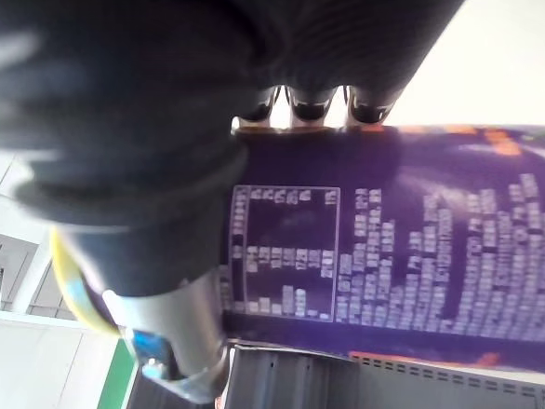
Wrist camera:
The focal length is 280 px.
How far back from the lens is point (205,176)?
0.056 m
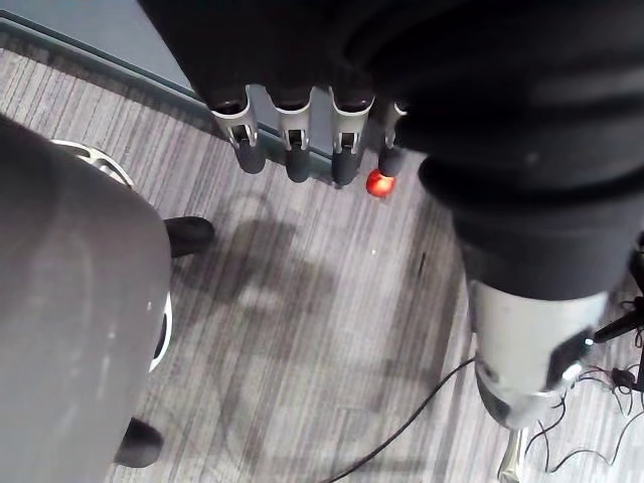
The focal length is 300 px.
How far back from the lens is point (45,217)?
0.121 m
